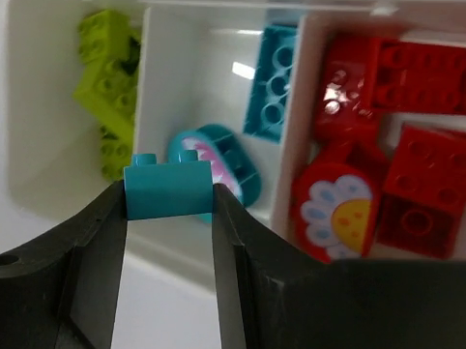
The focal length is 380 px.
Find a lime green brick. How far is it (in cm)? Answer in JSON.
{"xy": [103, 30], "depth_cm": 25.3}
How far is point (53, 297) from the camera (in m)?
0.064
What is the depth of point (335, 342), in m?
0.035
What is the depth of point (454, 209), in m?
0.161
